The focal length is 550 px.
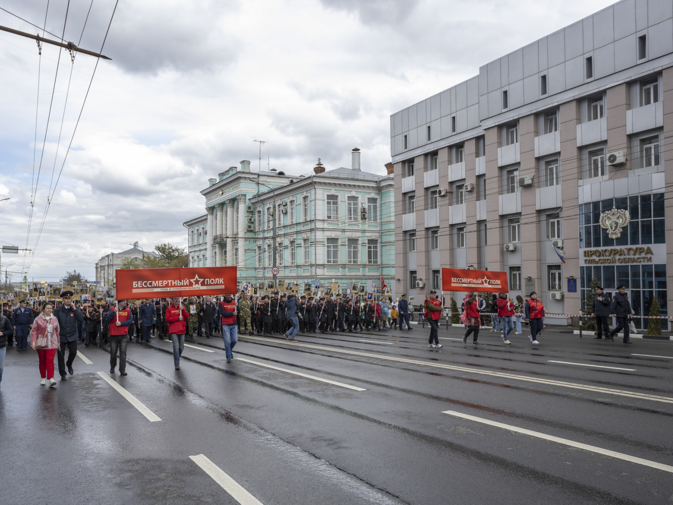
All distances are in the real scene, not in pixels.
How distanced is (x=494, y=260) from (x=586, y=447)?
27.0 m

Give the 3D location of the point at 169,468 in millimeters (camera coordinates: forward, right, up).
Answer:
(5596, -1712, -2214)

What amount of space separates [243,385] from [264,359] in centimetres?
401

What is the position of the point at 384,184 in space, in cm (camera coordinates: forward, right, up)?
(5288, 459, 654)

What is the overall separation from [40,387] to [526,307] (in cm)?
1593

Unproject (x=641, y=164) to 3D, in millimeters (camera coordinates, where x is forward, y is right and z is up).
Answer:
(24963, 13576, 3907)

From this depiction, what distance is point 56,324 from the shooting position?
10.8 m

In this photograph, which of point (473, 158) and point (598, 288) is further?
point (473, 158)

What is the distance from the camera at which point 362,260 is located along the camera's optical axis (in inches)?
2071

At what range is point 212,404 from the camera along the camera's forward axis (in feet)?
28.5

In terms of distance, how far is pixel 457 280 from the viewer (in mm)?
21398

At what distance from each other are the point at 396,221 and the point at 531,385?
30977 mm

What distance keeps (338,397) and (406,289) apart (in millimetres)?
31451

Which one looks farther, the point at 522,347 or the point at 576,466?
the point at 522,347

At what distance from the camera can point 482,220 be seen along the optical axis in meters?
33.7

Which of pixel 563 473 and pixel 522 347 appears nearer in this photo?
pixel 563 473

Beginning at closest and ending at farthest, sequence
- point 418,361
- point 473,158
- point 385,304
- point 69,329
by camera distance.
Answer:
point 69,329 → point 418,361 → point 385,304 → point 473,158

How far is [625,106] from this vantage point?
1001 inches

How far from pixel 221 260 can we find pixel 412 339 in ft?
170

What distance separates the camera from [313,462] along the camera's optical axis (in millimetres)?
5757

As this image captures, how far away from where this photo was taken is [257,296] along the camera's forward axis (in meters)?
26.3

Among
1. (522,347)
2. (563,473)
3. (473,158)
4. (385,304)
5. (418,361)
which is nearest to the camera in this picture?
(563,473)

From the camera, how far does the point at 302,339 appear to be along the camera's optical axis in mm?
21283
